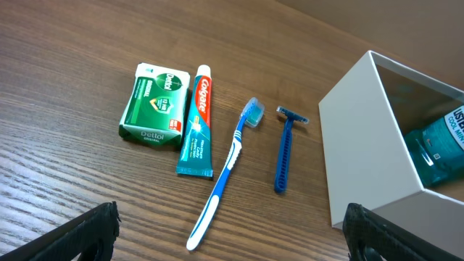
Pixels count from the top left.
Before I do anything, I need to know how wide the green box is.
The width across the green box works out to 5.2 cm.
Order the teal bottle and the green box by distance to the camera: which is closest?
Weighing the teal bottle against the green box for camera distance, the nearer is the green box.
